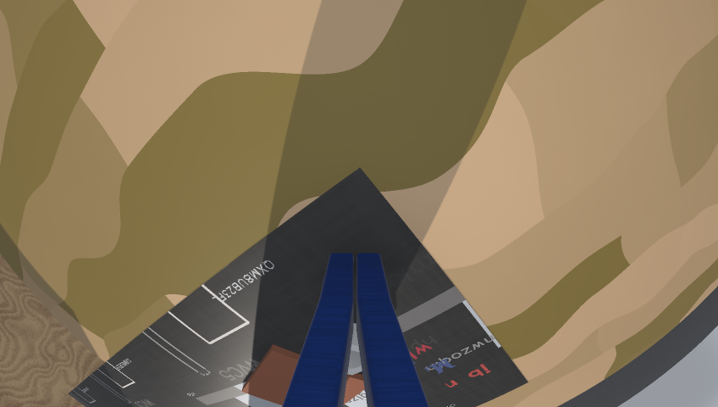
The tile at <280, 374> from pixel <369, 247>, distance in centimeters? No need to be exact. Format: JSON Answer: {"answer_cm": 10}
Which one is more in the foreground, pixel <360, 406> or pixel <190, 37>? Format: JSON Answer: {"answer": "pixel <190, 37>"}
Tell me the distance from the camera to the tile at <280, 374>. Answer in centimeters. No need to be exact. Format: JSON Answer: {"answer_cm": 16}
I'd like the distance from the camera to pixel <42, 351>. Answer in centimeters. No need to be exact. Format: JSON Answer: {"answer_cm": 29}
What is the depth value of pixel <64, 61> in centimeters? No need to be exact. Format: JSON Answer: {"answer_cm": 8}
